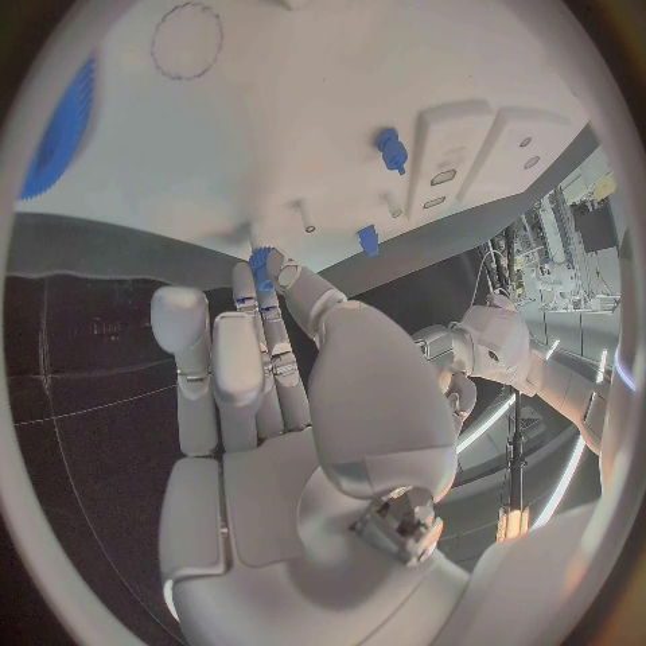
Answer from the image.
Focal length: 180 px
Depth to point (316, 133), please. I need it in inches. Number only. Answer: 3
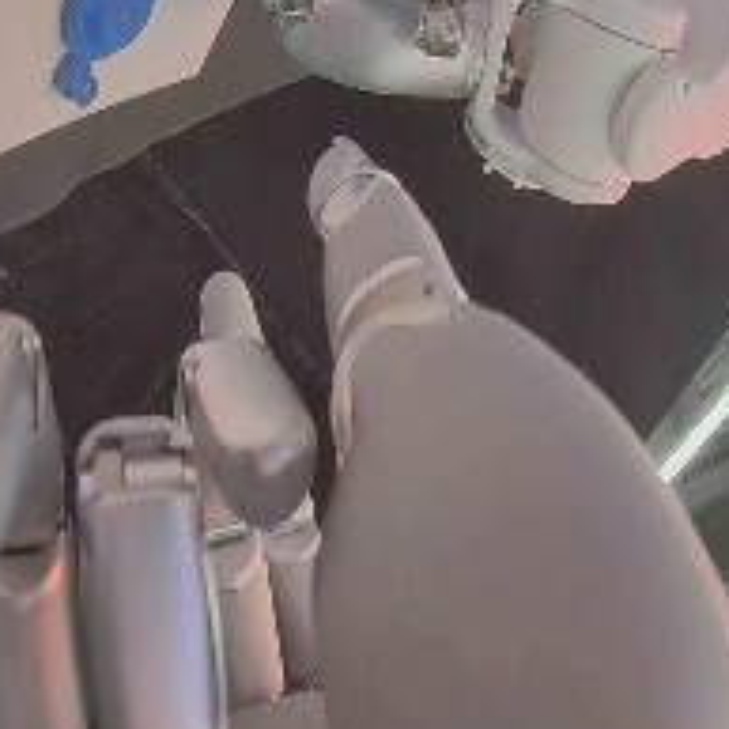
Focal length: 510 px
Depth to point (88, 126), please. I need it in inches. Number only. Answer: 12
